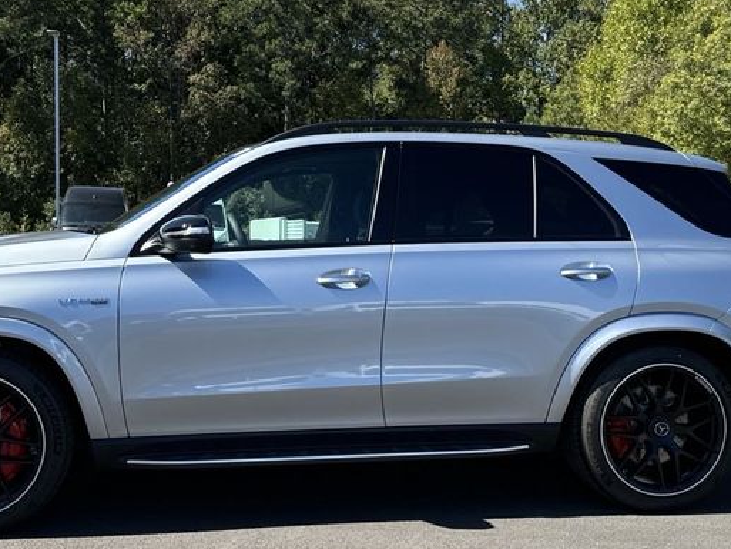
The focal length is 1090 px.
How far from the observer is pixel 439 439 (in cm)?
517

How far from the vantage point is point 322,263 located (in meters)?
5.07

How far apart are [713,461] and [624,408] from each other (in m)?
0.52

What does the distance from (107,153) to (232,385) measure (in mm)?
59412

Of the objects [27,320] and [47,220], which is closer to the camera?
[27,320]

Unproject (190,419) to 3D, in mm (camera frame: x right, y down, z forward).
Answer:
(-797, 661, 4946)

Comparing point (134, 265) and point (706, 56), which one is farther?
point (706, 56)

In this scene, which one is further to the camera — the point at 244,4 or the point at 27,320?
the point at 244,4

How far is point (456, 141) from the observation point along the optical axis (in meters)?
5.43

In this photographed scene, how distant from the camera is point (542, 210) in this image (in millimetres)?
5416

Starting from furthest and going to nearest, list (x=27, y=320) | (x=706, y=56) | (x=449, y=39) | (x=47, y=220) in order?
1. (x=449, y=39)
2. (x=47, y=220)
3. (x=706, y=56)
4. (x=27, y=320)

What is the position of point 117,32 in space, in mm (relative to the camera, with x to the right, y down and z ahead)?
(-13991, -13660, 61600)

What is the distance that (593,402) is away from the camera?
5.32 meters

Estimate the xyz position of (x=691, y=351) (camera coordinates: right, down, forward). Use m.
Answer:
(1.63, 0.38, 5.46)

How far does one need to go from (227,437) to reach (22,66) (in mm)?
61468

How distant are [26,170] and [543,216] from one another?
57057 mm

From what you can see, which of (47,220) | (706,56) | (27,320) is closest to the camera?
(27,320)

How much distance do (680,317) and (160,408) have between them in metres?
2.54

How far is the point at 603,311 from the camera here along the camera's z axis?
529cm

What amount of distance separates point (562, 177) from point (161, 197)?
1.98 meters

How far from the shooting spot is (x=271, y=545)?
4.84 meters

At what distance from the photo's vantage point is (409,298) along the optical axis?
5.09 m

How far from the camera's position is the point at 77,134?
60.8m
